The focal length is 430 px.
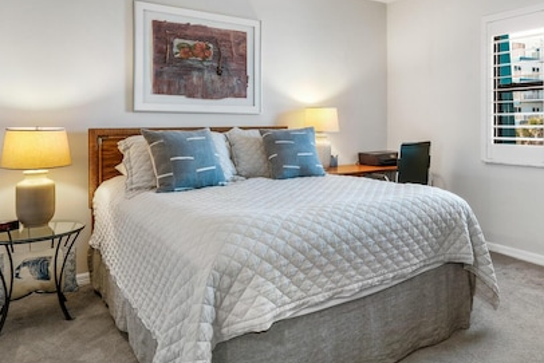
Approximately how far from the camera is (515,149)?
367 centimetres

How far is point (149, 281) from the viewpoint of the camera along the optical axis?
78.2 inches

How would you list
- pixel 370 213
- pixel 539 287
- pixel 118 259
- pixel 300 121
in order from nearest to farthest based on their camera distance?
1. pixel 370 213
2. pixel 118 259
3. pixel 539 287
4. pixel 300 121

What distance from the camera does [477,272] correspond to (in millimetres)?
2379

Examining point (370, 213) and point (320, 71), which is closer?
point (370, 213)

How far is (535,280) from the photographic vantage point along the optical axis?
3171 millimetres

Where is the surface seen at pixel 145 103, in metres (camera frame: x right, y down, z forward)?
(-1.00, -0.62, 3.48)

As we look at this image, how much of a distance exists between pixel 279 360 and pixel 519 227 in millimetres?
2954

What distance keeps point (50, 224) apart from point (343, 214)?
205 centimetres

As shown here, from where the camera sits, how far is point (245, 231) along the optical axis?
171cm

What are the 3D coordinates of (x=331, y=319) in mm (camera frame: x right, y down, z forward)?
(262, 598, 1892)

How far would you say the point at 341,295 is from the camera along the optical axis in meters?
1.89

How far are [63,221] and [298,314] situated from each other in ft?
6.62

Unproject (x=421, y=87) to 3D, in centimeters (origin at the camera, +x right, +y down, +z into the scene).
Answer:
(161, -101, 451)

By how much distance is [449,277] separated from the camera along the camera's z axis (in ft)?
7.64

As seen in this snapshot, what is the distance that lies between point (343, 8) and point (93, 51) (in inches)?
102

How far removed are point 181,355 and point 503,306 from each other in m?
2.16

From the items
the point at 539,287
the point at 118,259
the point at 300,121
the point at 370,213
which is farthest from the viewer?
the point at 300,121

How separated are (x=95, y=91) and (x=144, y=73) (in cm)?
39

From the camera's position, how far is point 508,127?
12.1ft

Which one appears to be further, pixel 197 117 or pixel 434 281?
pixel 197 117

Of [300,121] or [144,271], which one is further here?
[300,121]

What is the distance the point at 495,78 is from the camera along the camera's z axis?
379cm
